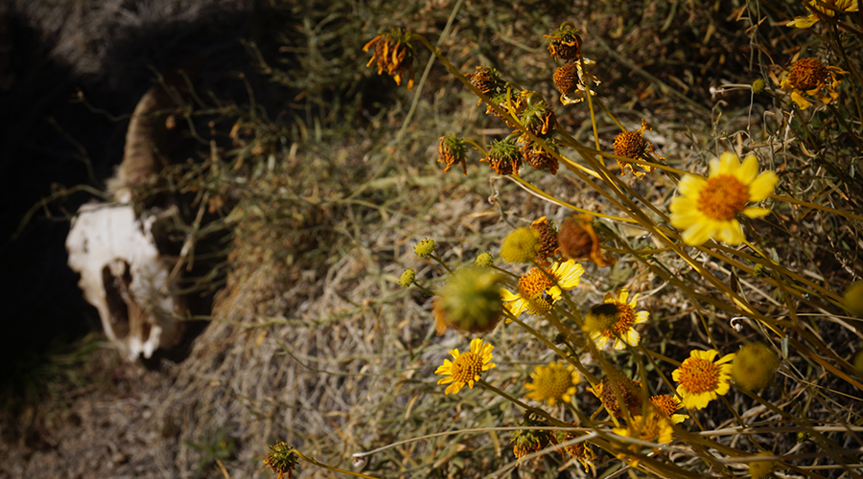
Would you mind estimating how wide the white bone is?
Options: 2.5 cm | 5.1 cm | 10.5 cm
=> 10.5 cm
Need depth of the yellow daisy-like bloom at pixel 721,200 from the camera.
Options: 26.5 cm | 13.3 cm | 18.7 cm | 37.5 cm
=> 18.7 cm
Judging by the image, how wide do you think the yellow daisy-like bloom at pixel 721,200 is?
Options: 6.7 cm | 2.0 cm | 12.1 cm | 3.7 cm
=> 3.7 cm
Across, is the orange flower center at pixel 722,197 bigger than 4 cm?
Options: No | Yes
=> No
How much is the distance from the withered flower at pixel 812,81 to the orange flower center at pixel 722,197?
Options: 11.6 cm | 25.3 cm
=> 11.6 cm
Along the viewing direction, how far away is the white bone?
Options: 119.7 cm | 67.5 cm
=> 67.5 cm
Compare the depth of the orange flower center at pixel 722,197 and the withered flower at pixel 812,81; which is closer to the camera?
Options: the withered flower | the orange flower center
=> the orange flower center
